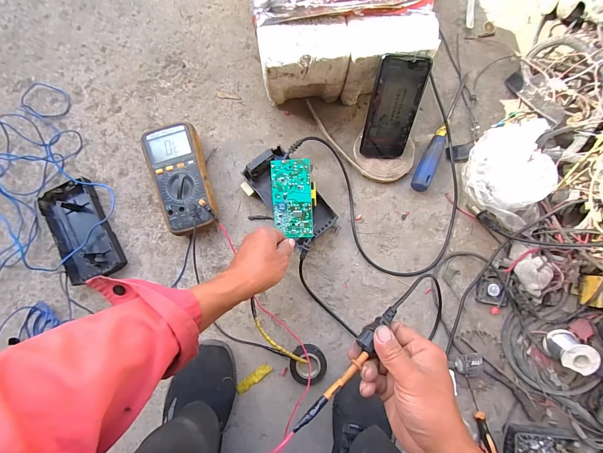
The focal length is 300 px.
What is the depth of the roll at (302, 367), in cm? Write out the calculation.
Edge pixels: (306, 343), (306, 385)
True span parallel to the image plane ≈ 7.1 cm
Span in pixels = 385 - 343 = 42 px
Distance from the camera = focal length × true span / span in pixels = 300 × 7.1 / 42 = 50.7 cm
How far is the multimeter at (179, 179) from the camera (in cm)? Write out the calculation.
Edge pixels: (165, 126), (199, 228)
True span parallel to the image plane ≈ 18.5 cm
Span in pixels = √((199 - 165)² + (228 - 126)²) = 108 px
Distance from the camera = focal length × true span / span in pixels = 300 × 18.5 / 108 = 51.4 cm
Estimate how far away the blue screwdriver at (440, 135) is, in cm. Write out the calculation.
Edge pixels: (465, 77), (417, 191)
True span parallel to the image plane ≈ 22.8 cm
Span in pixels = √((465 - 417)² + (191 - 77)²) = 124 px
Distance from the camera = focal length × true span / span in pixels = 300 × 22.8 / 124 = 55.2 cm
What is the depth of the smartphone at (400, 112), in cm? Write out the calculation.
Edge pixels: (409, 55), (376, 158)
True span parallel to the image plane ≈ 17.5 cm
Span in pixels = √((409 - 376)² + (158 - 55)²) = 108 px
Distance from the camera = focal length × true span / span in pixels = 300 × 17.5 / 108 = 48.6 cm
